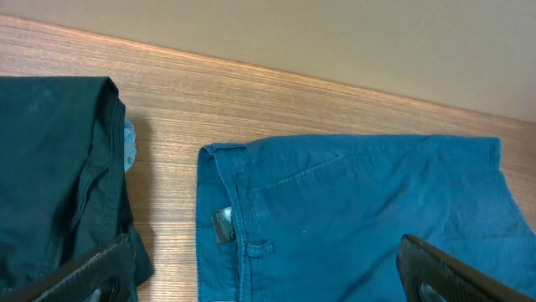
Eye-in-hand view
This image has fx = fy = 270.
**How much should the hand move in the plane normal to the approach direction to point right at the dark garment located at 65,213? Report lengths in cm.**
left 16.4 cm, down 6.9 cm

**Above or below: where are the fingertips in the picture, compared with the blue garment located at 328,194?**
below

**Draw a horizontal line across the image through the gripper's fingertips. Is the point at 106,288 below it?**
yes

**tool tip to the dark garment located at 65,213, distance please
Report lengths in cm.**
approximately 20.6 cm

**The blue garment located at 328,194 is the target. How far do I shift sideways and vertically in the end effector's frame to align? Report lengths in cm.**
right 7.6 cm, down 12.7 cm

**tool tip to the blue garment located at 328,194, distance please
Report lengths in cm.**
approximately 26.0 cm

